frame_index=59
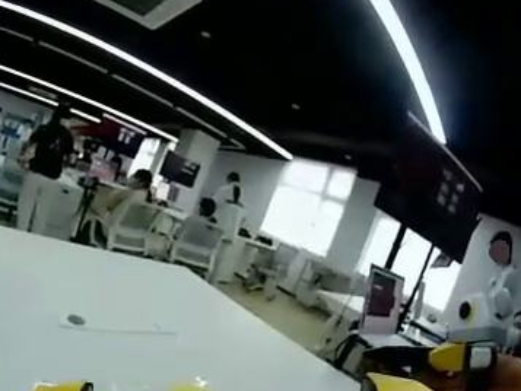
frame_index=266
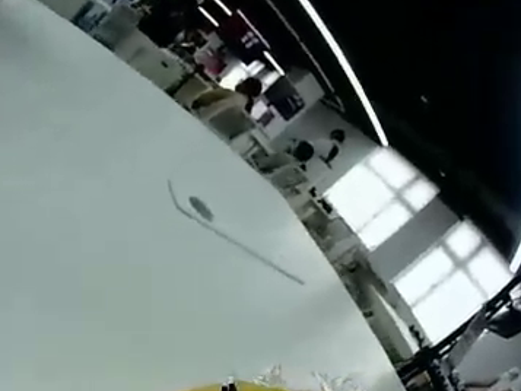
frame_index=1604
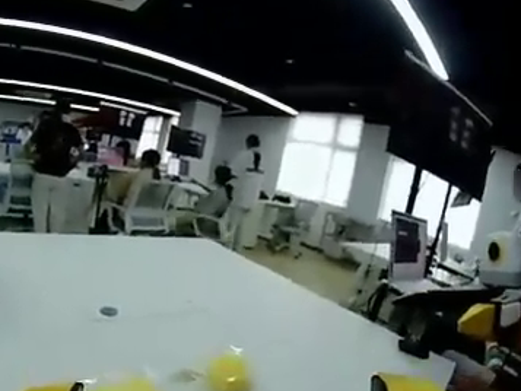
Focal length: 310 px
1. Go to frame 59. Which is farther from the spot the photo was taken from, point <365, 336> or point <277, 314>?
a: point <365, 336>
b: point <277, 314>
b
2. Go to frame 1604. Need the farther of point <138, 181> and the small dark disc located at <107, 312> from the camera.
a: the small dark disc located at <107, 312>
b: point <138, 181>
b
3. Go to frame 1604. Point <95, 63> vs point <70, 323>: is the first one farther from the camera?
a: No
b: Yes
b
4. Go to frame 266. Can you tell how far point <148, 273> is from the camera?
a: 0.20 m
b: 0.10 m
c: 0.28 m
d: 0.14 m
a
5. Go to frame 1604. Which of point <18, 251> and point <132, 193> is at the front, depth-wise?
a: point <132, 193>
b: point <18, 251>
b
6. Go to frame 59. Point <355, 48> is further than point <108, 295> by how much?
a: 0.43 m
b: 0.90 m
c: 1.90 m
c
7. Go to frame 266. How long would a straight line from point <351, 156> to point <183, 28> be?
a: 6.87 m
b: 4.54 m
b
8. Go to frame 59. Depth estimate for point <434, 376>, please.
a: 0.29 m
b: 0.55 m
a
